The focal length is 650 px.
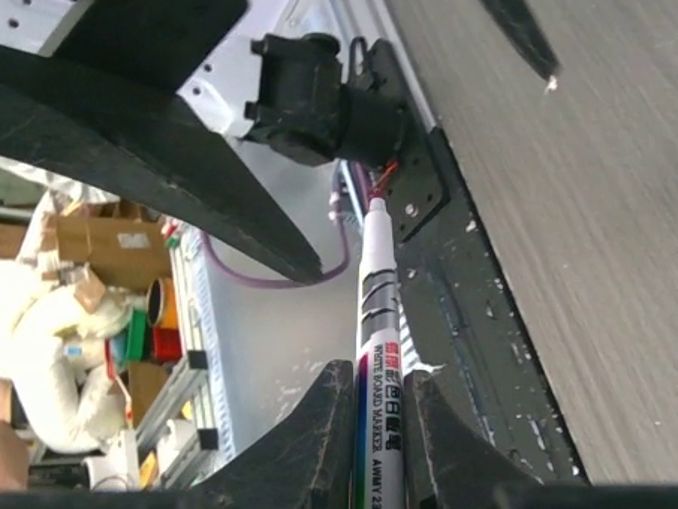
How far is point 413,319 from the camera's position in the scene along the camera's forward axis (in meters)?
0.533

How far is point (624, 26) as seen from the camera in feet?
1.313

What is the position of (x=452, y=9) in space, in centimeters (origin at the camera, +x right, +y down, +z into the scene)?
(9.7, -20.5, 55.2)

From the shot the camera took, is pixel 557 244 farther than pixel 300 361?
No

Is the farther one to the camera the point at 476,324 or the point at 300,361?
the point at 300,361

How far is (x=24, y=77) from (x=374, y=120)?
41.7cm

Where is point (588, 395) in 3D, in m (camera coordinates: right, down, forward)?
(0.155, 0.087, 0.383)

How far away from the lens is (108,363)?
313.3 cm

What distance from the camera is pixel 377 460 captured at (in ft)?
0.376

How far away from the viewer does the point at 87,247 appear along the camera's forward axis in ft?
9.825

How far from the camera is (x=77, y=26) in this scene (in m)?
0.172

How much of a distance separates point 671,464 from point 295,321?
1.457ft

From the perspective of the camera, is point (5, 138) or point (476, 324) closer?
point (5, 138)

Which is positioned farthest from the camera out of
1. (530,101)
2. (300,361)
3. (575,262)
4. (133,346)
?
(133,346)

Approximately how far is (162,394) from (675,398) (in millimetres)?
775

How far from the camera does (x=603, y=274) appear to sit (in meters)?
0.386

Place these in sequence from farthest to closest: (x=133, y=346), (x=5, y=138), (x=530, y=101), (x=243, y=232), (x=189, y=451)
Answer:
(x=133, y=346), (x=189, y=451), (x=530, y=101), (x=243, y=232), (x=5, y=138)

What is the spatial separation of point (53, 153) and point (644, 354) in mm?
322

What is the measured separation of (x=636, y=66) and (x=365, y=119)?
0.733ft

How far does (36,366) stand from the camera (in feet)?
10.099

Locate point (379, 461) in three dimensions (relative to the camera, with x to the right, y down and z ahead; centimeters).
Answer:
(0.7, 3.8, 11.5)

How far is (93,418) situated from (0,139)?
3.190 m

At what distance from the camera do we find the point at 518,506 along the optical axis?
0.116 feet
